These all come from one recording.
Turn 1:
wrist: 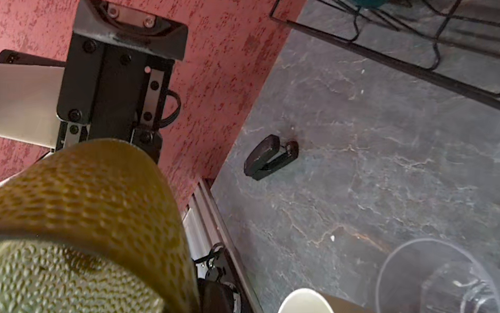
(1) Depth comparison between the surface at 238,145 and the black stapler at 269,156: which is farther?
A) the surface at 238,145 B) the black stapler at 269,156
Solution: A
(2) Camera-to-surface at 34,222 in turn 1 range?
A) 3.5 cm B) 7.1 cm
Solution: B
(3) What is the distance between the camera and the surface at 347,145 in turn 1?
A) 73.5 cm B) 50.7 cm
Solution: B
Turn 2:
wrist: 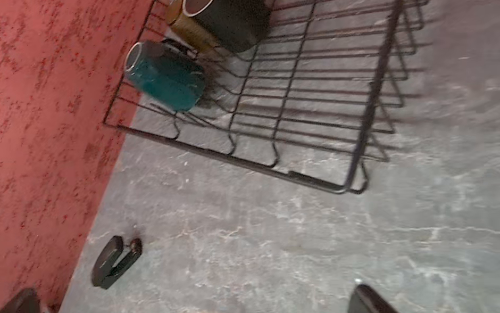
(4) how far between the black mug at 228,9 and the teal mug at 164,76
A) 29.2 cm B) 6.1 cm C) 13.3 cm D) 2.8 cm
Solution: C
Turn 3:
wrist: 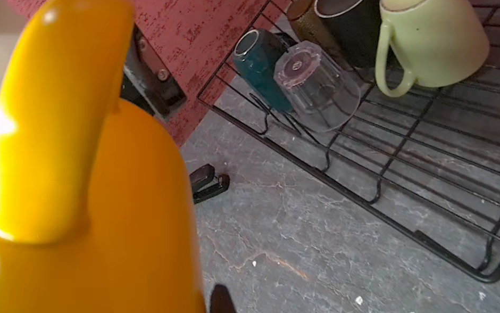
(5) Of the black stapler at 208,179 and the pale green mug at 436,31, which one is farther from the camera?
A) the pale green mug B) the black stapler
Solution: B
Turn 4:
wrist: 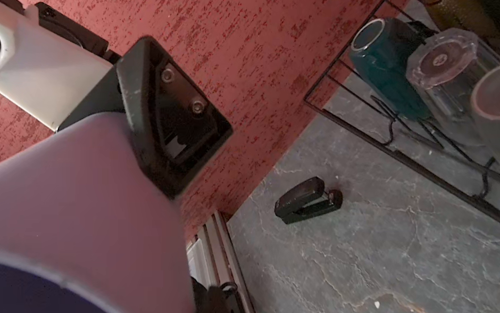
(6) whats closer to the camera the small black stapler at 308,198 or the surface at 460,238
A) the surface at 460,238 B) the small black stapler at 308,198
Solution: A
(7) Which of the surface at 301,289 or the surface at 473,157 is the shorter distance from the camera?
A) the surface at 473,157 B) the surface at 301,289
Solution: A
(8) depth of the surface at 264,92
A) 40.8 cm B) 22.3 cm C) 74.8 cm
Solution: C
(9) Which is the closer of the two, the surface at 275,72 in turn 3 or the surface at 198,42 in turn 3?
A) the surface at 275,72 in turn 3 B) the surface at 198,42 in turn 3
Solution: A
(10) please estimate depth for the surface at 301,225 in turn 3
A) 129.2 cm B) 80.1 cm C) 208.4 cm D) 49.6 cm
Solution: D
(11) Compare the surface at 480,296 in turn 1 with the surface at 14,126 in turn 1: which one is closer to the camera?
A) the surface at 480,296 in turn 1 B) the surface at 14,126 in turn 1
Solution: B
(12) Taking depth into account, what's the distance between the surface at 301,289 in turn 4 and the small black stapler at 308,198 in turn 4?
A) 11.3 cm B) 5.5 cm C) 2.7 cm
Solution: A
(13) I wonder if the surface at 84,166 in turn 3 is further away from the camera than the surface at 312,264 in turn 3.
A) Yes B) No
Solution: B
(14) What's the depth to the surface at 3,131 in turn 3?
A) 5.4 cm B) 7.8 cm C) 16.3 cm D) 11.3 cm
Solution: A
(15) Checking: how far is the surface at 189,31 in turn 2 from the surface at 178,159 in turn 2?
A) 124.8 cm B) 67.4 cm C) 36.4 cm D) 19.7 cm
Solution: D
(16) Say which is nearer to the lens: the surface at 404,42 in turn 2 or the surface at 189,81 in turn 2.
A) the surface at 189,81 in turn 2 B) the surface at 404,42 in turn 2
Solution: B
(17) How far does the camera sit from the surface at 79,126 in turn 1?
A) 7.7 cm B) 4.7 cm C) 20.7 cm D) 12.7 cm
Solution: C
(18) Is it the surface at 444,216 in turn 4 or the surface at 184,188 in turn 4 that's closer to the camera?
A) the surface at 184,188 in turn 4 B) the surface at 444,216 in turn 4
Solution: A
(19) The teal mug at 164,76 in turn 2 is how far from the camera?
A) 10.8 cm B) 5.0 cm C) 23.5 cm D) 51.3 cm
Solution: D
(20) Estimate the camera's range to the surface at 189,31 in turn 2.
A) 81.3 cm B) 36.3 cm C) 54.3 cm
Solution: C
